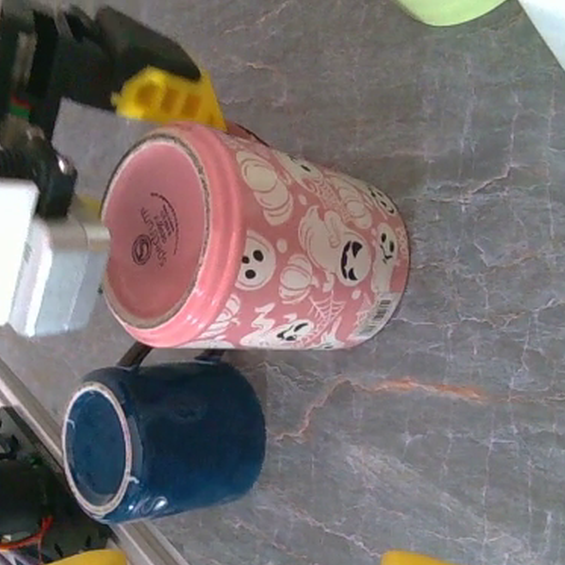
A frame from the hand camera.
Does the blue mug seen at (161, 440) span less than 0.3 meters in width?
Yes.
Picture-wise, does getting the pink mug seen at (249, 246) to the blue mug seen at (161, 440) require moving it down or up?
Down.
Which horizontal direction in the frame leads the blue mug seen at (161, 440) to the pink mug seen at (249, 246)?
Right.
